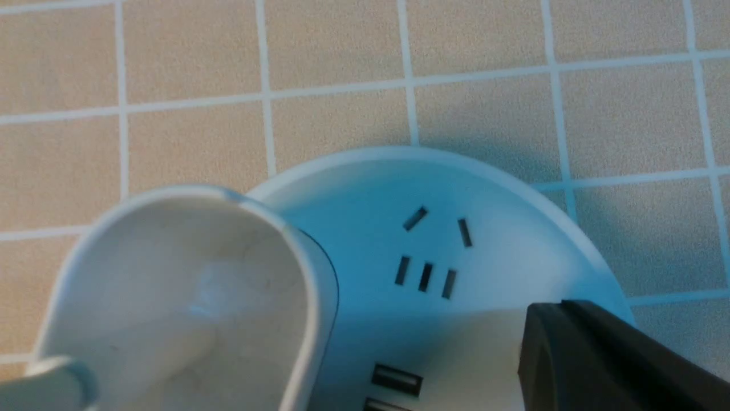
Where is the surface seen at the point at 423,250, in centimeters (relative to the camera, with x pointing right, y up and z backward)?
(1.4, -0.9, -12.5)

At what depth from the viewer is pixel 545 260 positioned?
4.88 inches

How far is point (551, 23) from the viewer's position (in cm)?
16.0

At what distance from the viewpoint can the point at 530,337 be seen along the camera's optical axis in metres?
0.112

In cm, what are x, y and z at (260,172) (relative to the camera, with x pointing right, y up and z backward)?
(-3.2, 1.2, -15.7)

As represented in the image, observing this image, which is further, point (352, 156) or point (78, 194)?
point (78, 194)

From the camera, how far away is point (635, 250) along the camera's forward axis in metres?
0.154

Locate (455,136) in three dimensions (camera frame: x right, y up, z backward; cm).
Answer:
(2.7, 2.3, -15.7)

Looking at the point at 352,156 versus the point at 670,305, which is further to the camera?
the point at 670,305

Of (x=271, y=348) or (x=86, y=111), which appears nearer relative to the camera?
(x=271, y=348)

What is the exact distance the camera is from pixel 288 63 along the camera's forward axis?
0.524ft

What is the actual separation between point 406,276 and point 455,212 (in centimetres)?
2.0

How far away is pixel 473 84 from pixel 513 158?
2.6cm

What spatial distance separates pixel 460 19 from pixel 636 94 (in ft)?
0.192

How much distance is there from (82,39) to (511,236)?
0.467 ft

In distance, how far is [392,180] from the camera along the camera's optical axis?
0.127 metres

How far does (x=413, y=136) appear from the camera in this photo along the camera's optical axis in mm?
157

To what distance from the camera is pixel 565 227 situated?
0.126m

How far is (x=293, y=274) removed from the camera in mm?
127

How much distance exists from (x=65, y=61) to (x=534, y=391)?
0.163 m

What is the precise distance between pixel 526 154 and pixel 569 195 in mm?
18
